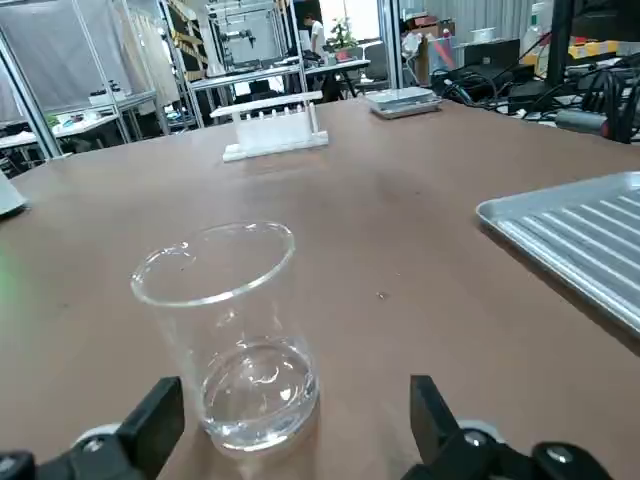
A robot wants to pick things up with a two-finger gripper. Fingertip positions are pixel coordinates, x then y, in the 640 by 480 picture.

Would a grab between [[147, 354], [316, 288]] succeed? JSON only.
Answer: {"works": true}

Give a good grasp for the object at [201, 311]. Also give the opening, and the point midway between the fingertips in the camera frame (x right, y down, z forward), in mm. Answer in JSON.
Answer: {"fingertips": [[152, 356], [316, 297]], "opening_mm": 90, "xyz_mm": [-44, 45, 206]}

